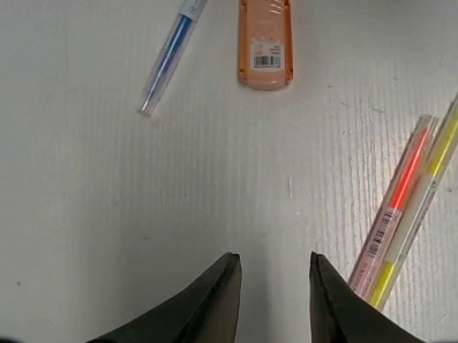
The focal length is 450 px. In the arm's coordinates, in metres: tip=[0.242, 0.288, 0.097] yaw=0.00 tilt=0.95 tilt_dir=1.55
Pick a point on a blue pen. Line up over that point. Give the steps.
Blue pen: at (185, 29)
Spot straight below the gripper: (275, 257)
Offset right in the picture: about -0.049 m
Offset up in the picture: about 0.118 m
Picture right, in the arm's axes = (cos(yaw), sin(yaw)) = (cos(0.00), sin(0.00)) = (1.000, 0.000)
Picture up, in the arm's axes = (-sin(yaw), cos(yaw)) = (0.000, 1.000)
Move = offset right * picture right + offset up * picture up = -0.049 * (1.000, 0.000) + 0.118 * (0.000, 1.000) = (-0.049, 0.118) m
New position = tip + move = (0.242, 0.288) + (-0.049, 0.118) = (0.193, 0.406) m
Distance to move = sqrt((-0.049)^2 + 0.118^2) = 0.128 m
Lined up before moving (within 0.02 m)? 0.128 >= 0.02, so no
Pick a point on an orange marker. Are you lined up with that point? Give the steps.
Orange marker: at (265, 12)
Spot straight below the gripper: (275, 257)
Offset right in the picture: about -0.006 m
Offset up in the picture: about 0.122 m
Picture right, in the arm's axes = (cos(yaw), sin(yaw)) = (cos(0.00), sin(0.00)) = (1.000, 0.000)
Picture up, in the arm's axes = (-sin(yaw), cos(yaw)) = (0.000, 1.000)
Move = offset right * picture right + offset up * picture up = -0.006 * (1.000, 0.000) + 0.122 * (0.000, 1.000) = (-0.006, 0.122) m
New position = tip + move = (0.242, 0.288) + (-0.006, 0.122) = (0.236, 0.410) m
Distance to move = sqrt((-0.006)^2 + 0.122^2) = 0.122 m
Lined up (within 0.02 m)? 0.122 >= 0.02, so no
